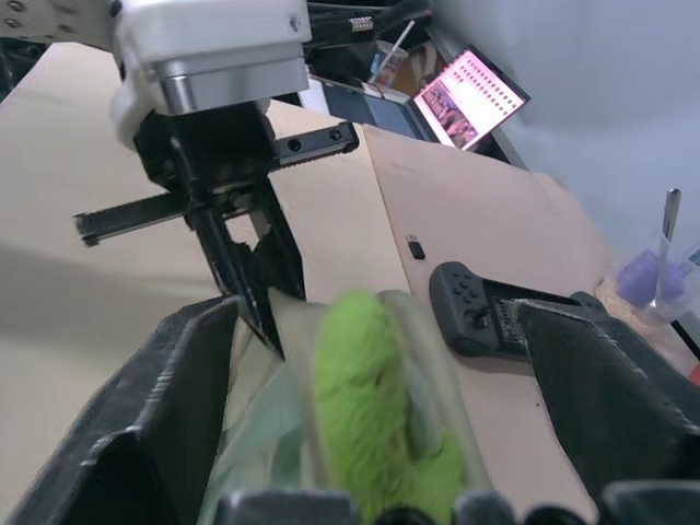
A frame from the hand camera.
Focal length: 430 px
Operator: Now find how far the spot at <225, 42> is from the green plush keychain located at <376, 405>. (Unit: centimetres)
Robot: About 9.6 centimetres.
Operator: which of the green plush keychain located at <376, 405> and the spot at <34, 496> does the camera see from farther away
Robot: The green plush keychain located at <376, 405>.
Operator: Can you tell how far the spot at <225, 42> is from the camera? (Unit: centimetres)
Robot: About 11.0 centimetres.
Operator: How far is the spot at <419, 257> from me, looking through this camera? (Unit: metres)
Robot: About 0.470 metres.
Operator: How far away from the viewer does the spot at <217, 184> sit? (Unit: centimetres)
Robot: About 16.5 centimetres.
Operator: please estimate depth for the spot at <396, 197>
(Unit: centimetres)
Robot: About 53.9 centimetres.
